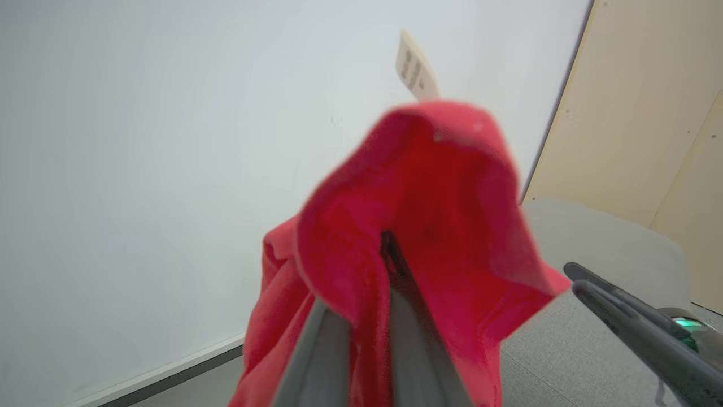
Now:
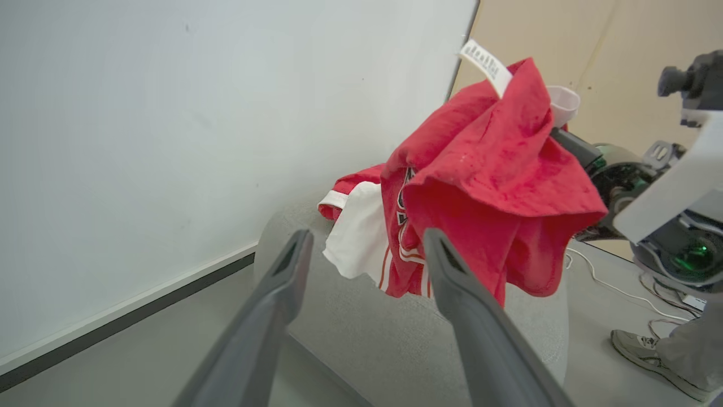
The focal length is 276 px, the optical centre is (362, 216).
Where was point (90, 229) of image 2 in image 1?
[250, 271]
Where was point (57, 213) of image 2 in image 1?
[233, 259]
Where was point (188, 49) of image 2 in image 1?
[330, 137]
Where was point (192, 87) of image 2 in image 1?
[329, 164]
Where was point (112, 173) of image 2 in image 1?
[270, 230]
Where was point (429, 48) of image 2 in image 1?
[523, 105]
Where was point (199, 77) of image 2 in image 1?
[334, 157]
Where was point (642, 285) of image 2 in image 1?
out of view
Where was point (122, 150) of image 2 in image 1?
[279, 213]
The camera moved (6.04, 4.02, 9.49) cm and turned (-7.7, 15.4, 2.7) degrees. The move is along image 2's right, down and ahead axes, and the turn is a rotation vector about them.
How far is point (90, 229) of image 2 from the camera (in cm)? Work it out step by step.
Match in image 1: (250, 271)
Lens distortion: too large to triangulate
Depth ≈ 46.3 cm
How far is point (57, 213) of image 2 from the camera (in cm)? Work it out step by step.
Match in image 1: (233, 259)
Lens distortion: too large to triangulate
Depth ≈ 41.5 cm
